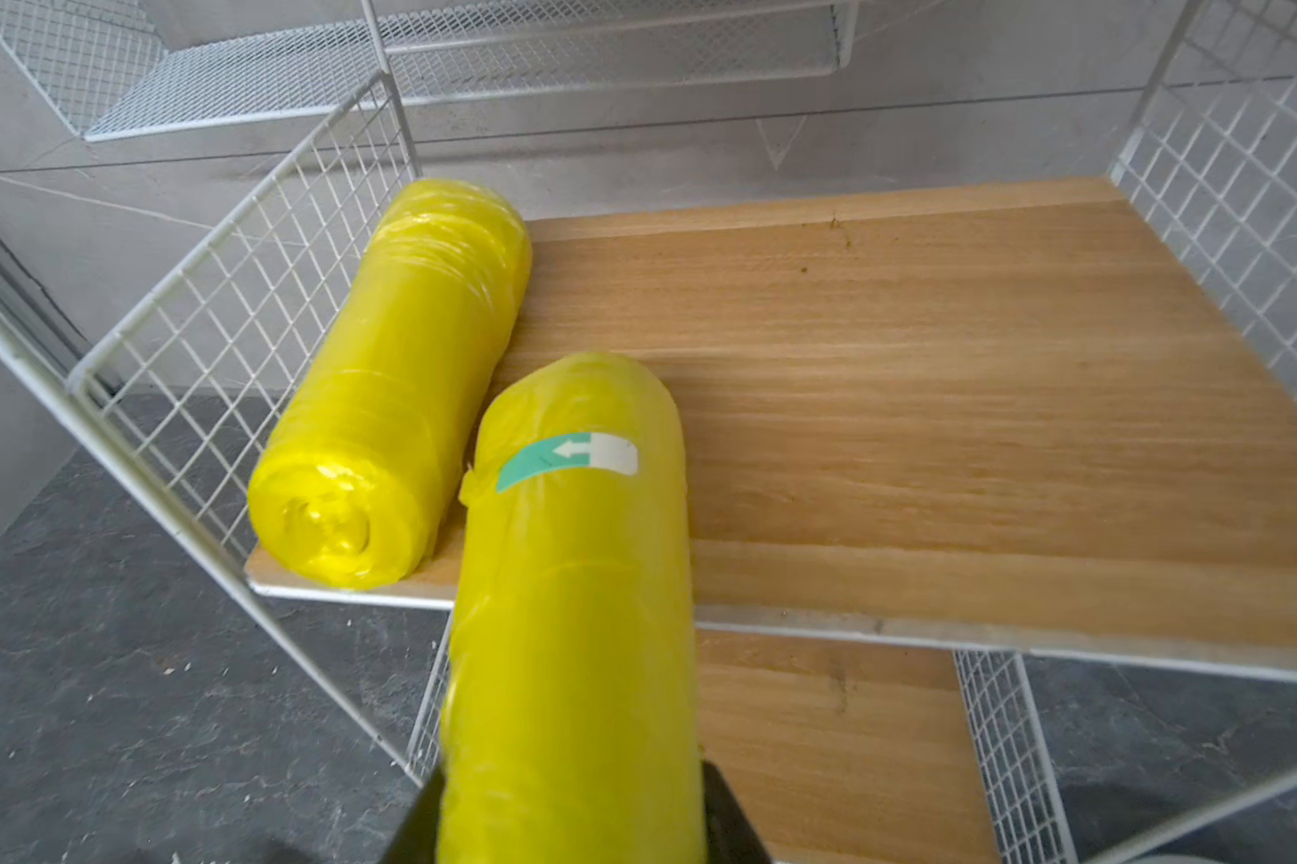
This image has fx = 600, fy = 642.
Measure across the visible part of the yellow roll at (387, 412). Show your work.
True size ~ 13.5 cm
Opposite edges: (311, 577), (489, 192)
Size in the image = sqrt((489 - 311)**2 + (577 - 192)**2) = 424 px
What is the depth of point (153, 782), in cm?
39.3
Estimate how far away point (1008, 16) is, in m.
0.328
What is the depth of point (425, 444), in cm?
15.2
